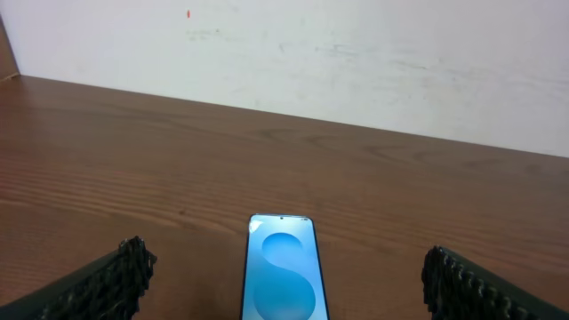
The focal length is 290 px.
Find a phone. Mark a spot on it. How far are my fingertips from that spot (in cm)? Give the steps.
Where the fingertips would meet: pixel (283, 262), depth ≈ 9.5 cm
Phone: pixel (283, 284), depth ≈ 26.6 cm
Forward = object depth - fingertip depth = 26.6 - 9.5 = 17.1 cm
Right of the fingertips ≈ -0.2 cm
Down from the fingertips ≈ 8.0 cm
Total distance = √(forward² + right² + down²) = √(17.1² + (-0.2)² + 8.0²) = 18.9 cm
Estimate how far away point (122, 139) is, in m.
0.447
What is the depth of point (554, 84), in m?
0.572
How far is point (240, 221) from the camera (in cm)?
33.7
